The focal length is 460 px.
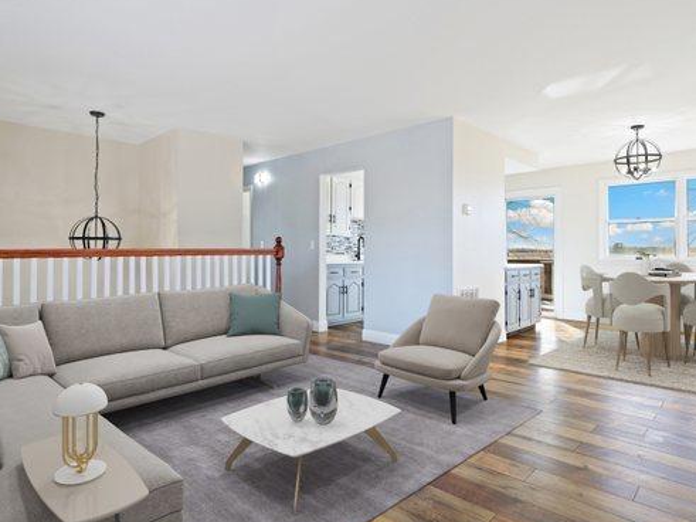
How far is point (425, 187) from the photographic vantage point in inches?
204

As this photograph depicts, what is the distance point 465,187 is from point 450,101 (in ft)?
3.60

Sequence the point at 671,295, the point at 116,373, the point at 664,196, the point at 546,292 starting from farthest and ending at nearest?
the point at 546,292 → the point at 664,196 → the point at 671,295 → the point at 116,373

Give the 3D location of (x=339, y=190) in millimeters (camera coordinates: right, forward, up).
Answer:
(-121, 6935, 1063)

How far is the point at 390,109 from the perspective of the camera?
471cm

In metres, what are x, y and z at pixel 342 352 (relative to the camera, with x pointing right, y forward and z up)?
(-0.06, 5.21, -1.02)

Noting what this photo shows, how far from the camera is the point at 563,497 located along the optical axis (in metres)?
2.23

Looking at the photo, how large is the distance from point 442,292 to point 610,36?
111 inches

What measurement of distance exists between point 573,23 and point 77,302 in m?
3.94

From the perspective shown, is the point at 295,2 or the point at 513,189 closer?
the point at 295,2

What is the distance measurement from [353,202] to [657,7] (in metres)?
5.02

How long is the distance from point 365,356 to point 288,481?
104 inches

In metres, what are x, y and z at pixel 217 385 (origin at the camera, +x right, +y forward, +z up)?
(-1.06, 3.84, -1.01)

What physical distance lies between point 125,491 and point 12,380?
199 cm

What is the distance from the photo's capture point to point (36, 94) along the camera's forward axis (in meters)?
4.36

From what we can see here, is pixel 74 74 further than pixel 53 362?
Yes

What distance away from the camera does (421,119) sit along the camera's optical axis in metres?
5.05

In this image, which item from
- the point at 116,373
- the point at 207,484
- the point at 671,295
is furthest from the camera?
the point at 671,295

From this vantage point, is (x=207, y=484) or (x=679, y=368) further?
(x=679, y=368)

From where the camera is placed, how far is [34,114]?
4.99 metres

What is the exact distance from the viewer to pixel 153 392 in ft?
10.4

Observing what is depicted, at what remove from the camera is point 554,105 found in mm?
4439

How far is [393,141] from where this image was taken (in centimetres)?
554
